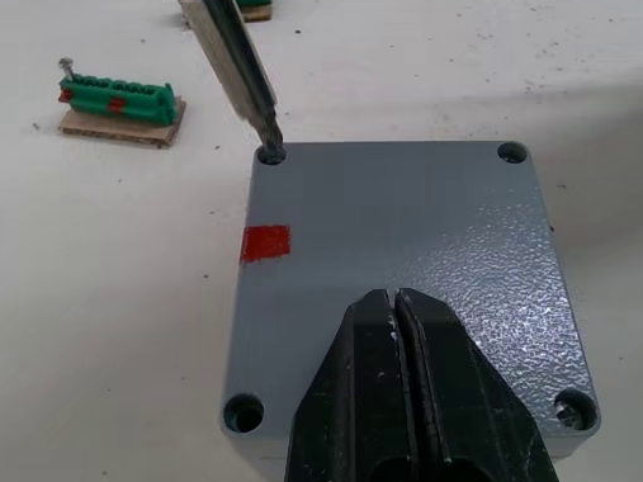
Operator: Find the depth of the lid at 401,268. Tell me briefly.
Robot: 107 millimetres.
Operator: what depth is pixel 278,439 at
Tell me briefly.
Robot: Looks like 85 millimetres.
Operator: Depth to pixel 488,338, please. Tell me briefly.
Robot: 96 millimetres from the camera.
Operator: Pixel 377,393 — depth? Tell me briefly.
Robot: Roughly 65 millimetres from the viewpoint.
Operator: Please estimate how far pixel 312,275 lies from the lid at 401,268. Tell me briefly.
Robot: Close to 19 millimetres.
